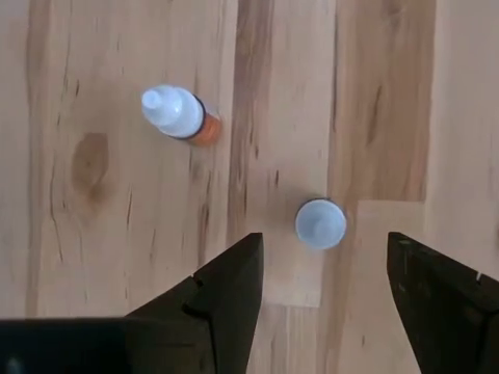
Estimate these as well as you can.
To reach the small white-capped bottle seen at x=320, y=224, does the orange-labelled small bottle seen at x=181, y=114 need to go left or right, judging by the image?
right
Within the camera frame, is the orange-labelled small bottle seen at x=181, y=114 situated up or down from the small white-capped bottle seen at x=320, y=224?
up
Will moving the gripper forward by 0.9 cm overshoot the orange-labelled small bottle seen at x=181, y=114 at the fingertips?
no
